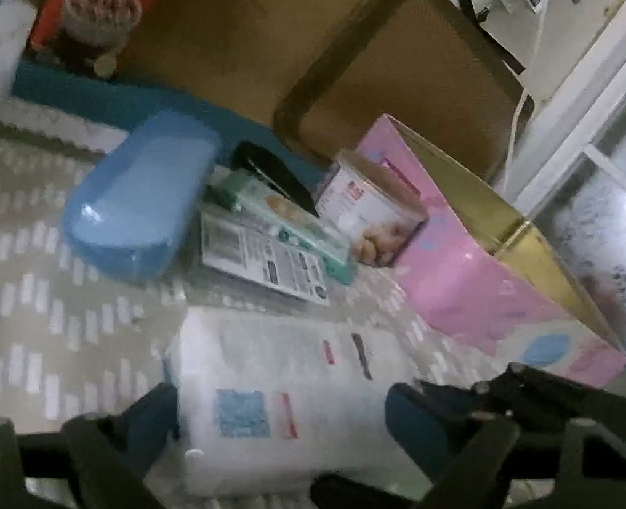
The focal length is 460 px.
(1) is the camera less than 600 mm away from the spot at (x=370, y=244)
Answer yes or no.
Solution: Yes.
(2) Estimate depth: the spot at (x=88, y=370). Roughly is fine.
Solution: 138 mm.
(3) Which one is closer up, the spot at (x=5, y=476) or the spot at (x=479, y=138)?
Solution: The spot at (x=5, y=476).
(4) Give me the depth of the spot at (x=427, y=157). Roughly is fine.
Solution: 566 mm.
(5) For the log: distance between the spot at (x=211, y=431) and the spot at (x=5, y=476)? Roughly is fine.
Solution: 66 mm.
